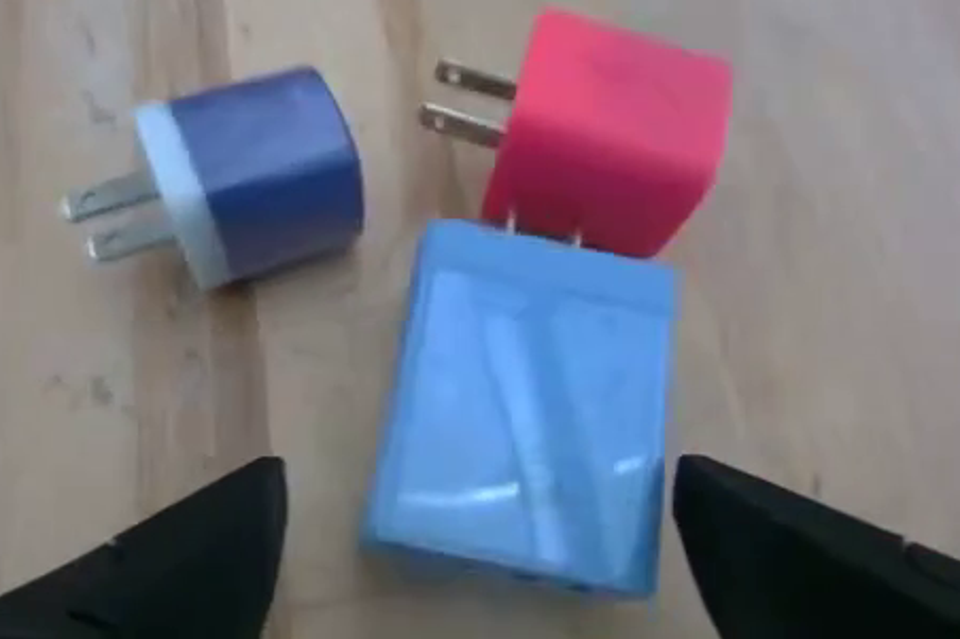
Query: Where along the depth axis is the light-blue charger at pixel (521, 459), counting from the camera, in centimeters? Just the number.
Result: 10.2
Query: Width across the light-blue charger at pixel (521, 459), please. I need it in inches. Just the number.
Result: 1.6
